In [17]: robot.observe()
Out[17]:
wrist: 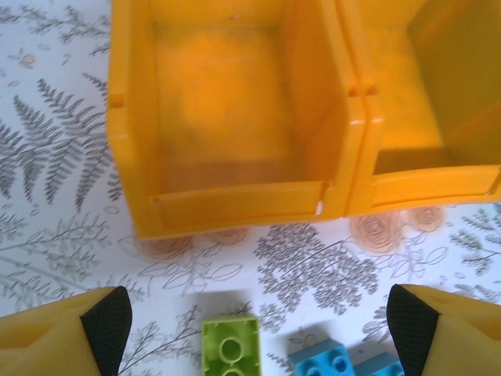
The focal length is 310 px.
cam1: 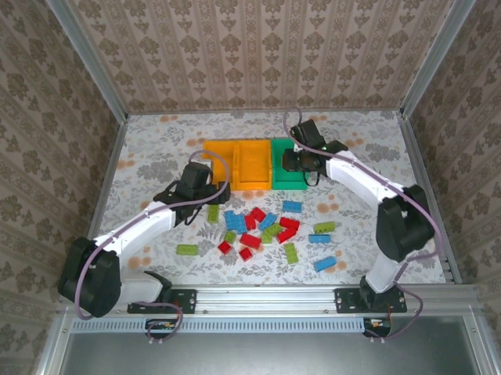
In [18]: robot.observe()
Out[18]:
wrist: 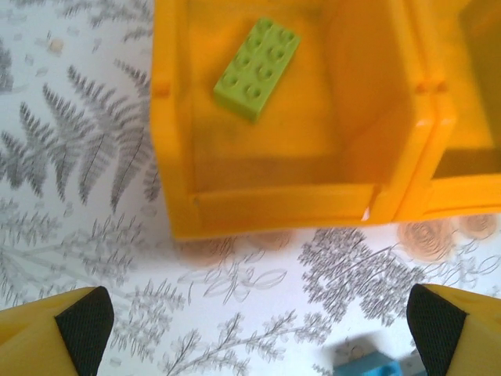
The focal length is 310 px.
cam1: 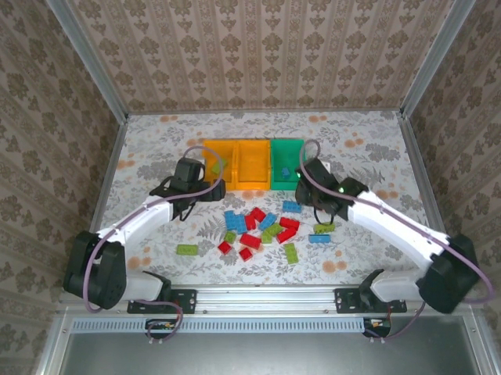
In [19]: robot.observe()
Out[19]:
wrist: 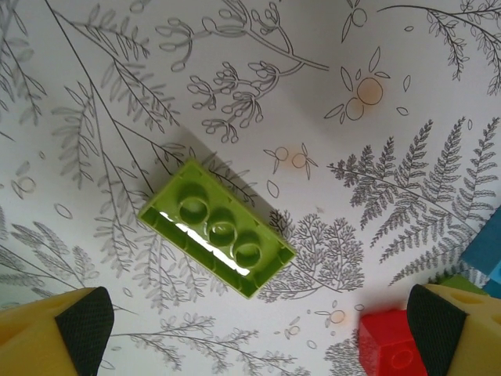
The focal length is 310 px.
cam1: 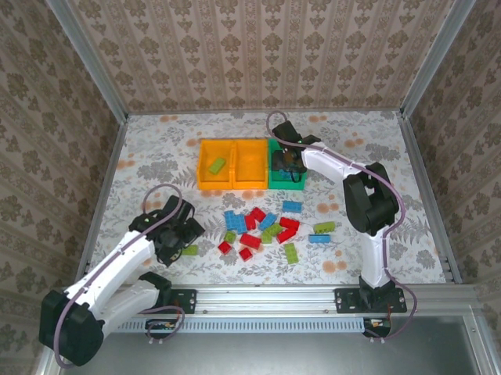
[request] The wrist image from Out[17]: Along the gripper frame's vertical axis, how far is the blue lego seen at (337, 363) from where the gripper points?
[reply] down: 0.093 m
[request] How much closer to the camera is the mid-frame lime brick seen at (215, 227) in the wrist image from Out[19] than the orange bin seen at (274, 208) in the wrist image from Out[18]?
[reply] 0.021 m
